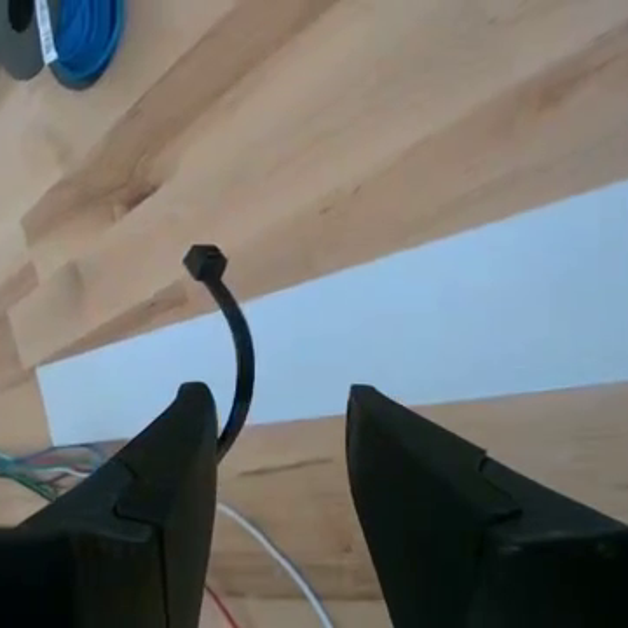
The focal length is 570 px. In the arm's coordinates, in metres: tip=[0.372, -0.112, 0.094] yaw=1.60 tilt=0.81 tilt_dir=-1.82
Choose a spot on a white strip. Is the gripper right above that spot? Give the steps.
White strip: pixel (621, 286)
Where the gripper would land: (486, 340)
Error right in the picture ≈ 0.035 m
Error up in the picture ≈ 0.020 m
Picture right, in the arm's axes = (cos(yaw), sin(yaw)) = (cos(1.60), sin(1.60)) = (-0.029, 1.000)
Picture up, in the arm's axes = (-sin(yaw), cos(yaw)) = (-1.000, -0.029)
Move = error right · picture right + error up · picture up = 0.035 · (-0.029, 1.000) + 0.020 · (-1.000, -0.029) = (-0.021, 0.034) m
Goal = tip + move = (0.372, -0.112) + (-0.021, 0.034) = (0.351, -0.078) m
Length of the move = √((-0.021)² + 0.034²) = 0.040 m
Lined up (within 0.02 m)? 0.040 ≥ 0.02, so no
